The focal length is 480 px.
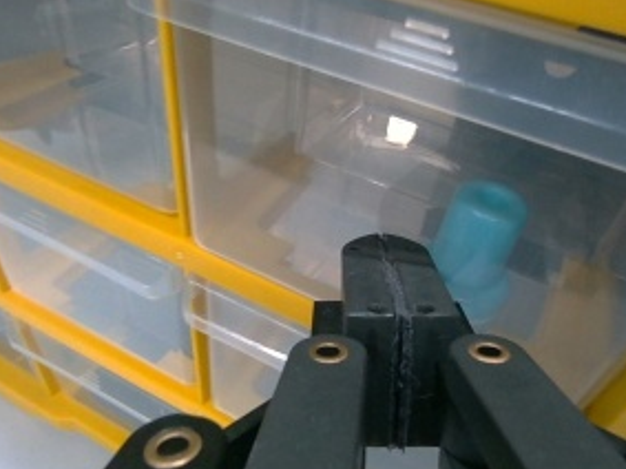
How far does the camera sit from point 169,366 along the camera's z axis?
0.21 metres

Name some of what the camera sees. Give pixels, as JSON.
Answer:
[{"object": "light blue cylinder", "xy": [478, 246]}]

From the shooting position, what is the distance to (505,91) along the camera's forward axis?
7.8cm

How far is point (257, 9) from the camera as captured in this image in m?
0.09

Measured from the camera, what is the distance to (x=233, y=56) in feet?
0.37

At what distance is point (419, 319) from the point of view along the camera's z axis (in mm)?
81

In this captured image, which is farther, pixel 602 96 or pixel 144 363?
pixel 144 363

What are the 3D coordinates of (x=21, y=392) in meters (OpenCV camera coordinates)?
(-0.183, 0.100, 0.309)

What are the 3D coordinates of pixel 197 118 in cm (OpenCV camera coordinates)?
(-2.9, -2.9, 12.3)

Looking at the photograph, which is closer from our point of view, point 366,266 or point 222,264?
point 366,266

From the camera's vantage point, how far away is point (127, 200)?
159mm

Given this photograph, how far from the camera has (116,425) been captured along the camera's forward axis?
295mm

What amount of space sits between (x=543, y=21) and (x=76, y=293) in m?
0.21

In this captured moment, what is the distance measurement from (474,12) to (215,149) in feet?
0.25

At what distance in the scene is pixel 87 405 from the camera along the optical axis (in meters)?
0.30

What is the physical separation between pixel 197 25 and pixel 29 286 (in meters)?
0.19

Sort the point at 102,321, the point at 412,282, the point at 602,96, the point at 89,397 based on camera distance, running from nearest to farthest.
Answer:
1. the point at 602,96
2. the point at 412,282
3. the point at 102,321
4. the point at 89,397

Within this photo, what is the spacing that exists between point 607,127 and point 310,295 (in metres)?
0.08
